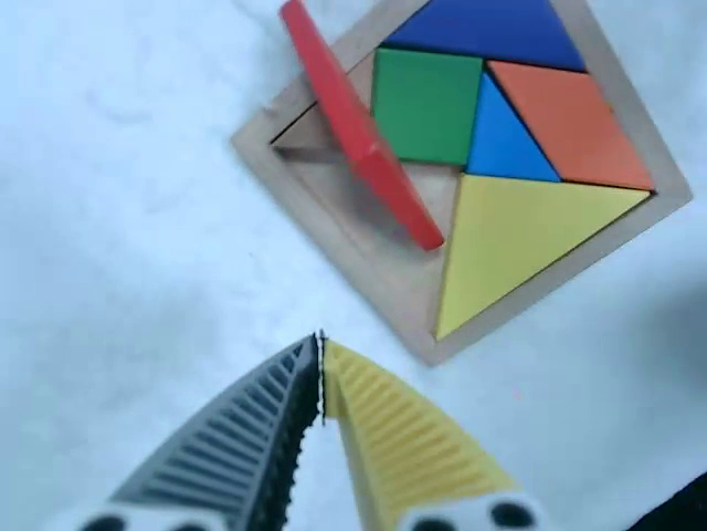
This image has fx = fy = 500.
Determine the physical width of the green square near (x=425, y=104). (Unit: centimetres) Round it.
roughly 4 centimeters
Which sits closer to the camera, the large blue triangle near (x=486, y=27) or the yellow triangle near (x=519, y=239), in this frame?
Pretty sure it's the large blue triangle.
How far is the small blue triangle near (x=503, y=145) from where the picture was taken, in centimetres? Round it.
The camera is 18 centimeters from the small blue triangle near (x=503, y=145).
Tell me the distance between the camera and the wooden tray near (x=330, y=232). (Unit: centimetres) Round it.
Maybe 20 centimeters.
